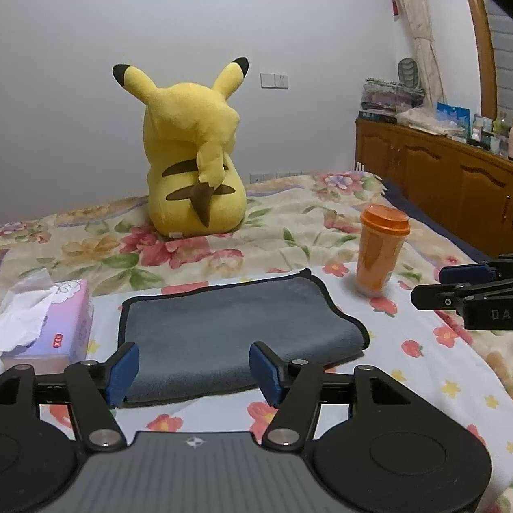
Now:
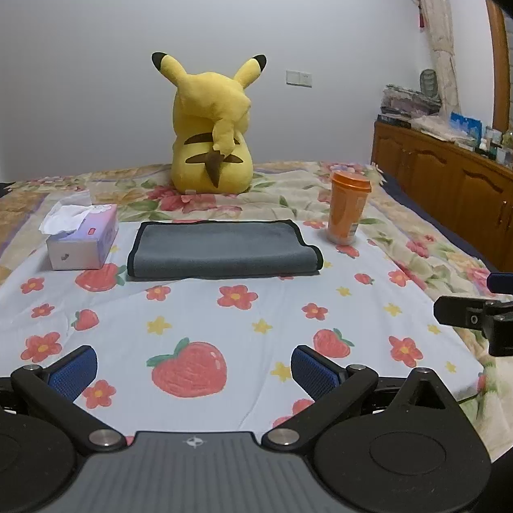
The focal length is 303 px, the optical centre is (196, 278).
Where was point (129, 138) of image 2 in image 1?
[96, 163]
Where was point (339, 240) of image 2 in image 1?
[372, 292]
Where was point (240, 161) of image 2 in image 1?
[232, 190]
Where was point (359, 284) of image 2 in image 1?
[410, 359]
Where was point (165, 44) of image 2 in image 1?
[126, 55]
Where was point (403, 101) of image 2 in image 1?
[385, 95]
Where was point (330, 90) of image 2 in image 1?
[308, 90]
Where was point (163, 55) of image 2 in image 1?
[126, 67]
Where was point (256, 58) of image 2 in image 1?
[238, 62]
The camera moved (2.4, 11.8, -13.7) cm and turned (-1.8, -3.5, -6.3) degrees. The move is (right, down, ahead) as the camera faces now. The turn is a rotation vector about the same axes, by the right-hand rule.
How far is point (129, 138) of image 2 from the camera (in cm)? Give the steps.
Match in image 1: (96, 163)
Lens distortion: too large to triangulate
Depth by eye ~ 165.7 cm
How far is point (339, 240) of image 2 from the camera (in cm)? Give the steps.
Match in image 1: (372, 292)
Lens distortion: too large to triangulate
Depth by eye ~ 54.9 cm
